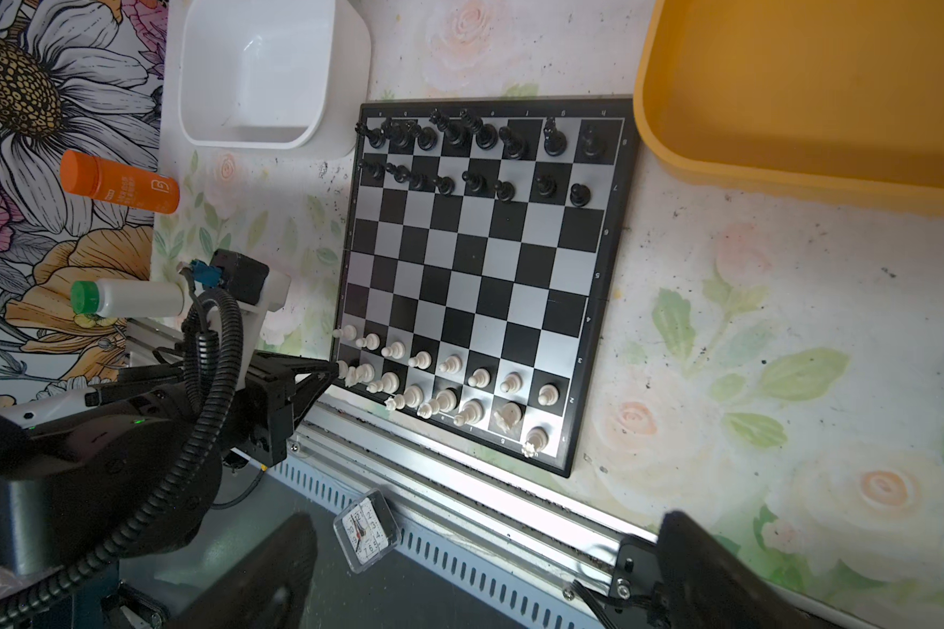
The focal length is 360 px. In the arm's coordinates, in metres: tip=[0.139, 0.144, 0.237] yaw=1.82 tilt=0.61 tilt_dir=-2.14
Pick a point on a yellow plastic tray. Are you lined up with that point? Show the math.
Yellow plastic tray: pixel (837, 95)
Where the gripper would land if it went straight down: (600, 379)
Offset right in the image ≈ 0.145 m
Offset up in the image ≈ 0.184 m
Image right, in the arm's axes = (cos(yaw), sin(yaw)) = (cos(1.82), sin(1.82)) = (-0.247, 0.969)
Image up, in the arm's axes = (-sin(yaw), cos(yaw)) = (-0.969, -0.247)
Move = offset right · image right + offset up · image up = 0.145 · (-0.247, 0.969) + 0.184 · (-0.969, -0.247) = (-0.214, 0.095) m
Target = tip + move = (0.139, 0.144) + (-0.214, 0.095) = (-0.075, 0.239) m
Distance to move = √((-0.214)² + 0.095²) = 0.234 m
Lined up (within 0.02 m)? 0.234 ≥ 0.02, so no
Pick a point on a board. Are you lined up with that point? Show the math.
Board: pixel (477, 277)
Where the gripper would land if it went straight down: (600, 379)
Offset right in the image ≈ -0.107 m
Offset up in the image ≈ 0.083 m
Image right, in the arm's axes = (cos(yaw), sin(yaw)) = (cos(1.82), sin(1.82)) = (-0.247, 0.969)
Image up, in the arm's axes = (-sin(yaw), cos(yaw)) = (-0.969, -0.247)
Move = offset right · image right + offset up · image up = -0.107 · (-0.247, 0.969) + 0.083 · (-0.969, -0.247) = (-0.054, -0.124) m
Target = tip + move = (0.139, 0.144) + (-0.054, -0.124) = (0.085, 0.020) m
Distance to move = √((-0.054)² + (-0.124)²) = 0.135 m
Lined up (within 0.02 m)? 0.135 ≥ 0.02, so no
